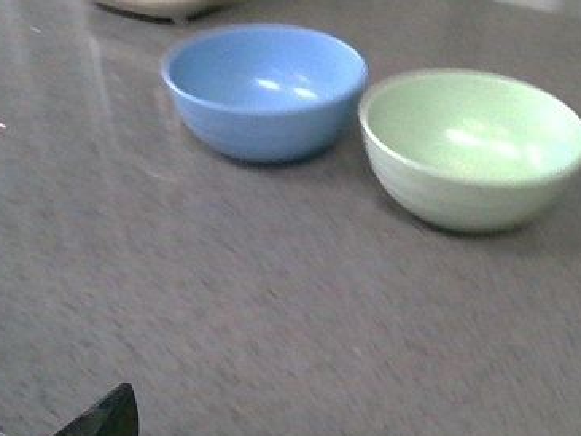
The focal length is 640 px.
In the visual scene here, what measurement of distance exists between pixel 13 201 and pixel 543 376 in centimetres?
32.4

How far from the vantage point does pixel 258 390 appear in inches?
11.17

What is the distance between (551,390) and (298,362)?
0.118 metres

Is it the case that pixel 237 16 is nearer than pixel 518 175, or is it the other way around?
pixel 518 175

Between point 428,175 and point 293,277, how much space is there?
0.090 meters

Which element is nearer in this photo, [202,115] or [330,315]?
[330,315]

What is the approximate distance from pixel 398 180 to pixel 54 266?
194 mm

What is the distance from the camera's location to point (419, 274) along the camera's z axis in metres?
0.345

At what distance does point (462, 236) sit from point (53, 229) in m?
0.241

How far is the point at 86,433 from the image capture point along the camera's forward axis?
8.4cm

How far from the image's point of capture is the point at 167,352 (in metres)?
0.303

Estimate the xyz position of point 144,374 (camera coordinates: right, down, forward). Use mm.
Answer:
(-67, 72, 292)

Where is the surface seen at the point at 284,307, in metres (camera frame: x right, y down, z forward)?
(-0.003, 0.047, 0.326)

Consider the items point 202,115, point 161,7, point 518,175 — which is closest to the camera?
point 202,115

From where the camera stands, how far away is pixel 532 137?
40.8 cm

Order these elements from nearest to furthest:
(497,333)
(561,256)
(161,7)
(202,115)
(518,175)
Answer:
(497,333), (561,256), (202,115), (518,175), (161,7)

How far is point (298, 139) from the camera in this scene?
15.75 inches

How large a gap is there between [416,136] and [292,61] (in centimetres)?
12.0

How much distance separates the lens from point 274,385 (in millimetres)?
285

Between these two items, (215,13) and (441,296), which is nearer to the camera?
(441,296)

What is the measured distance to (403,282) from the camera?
34.1 centimetres

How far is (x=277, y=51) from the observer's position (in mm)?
485

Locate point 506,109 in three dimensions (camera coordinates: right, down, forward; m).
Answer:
(0.146, -0.073, 0.422)
